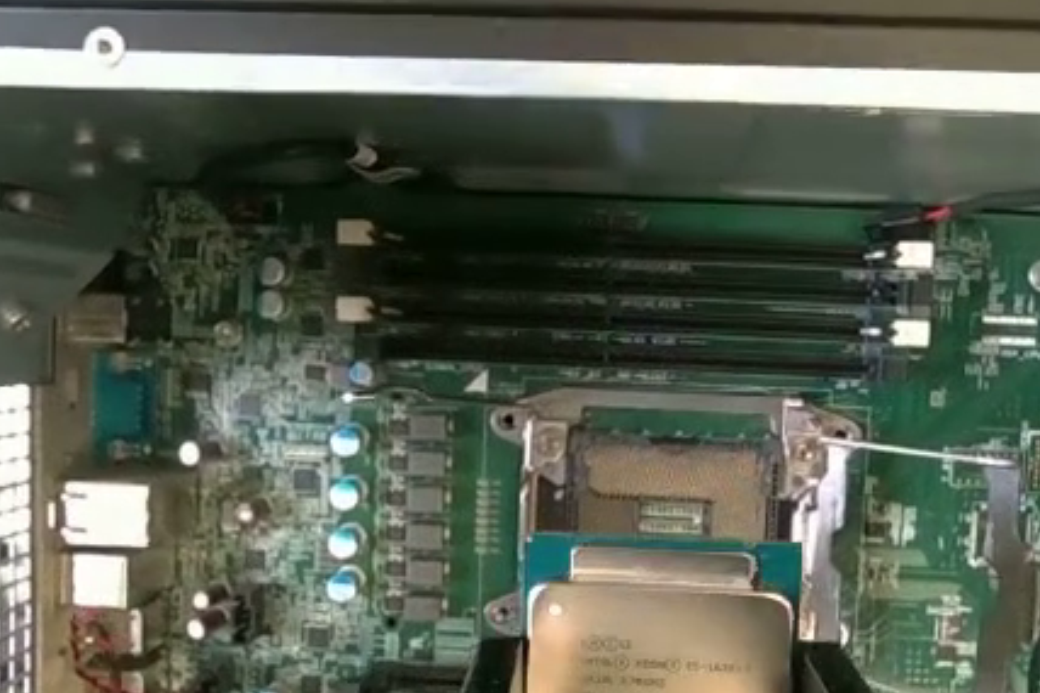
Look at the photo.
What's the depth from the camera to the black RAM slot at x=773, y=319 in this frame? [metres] Approximately 0.269 meters.
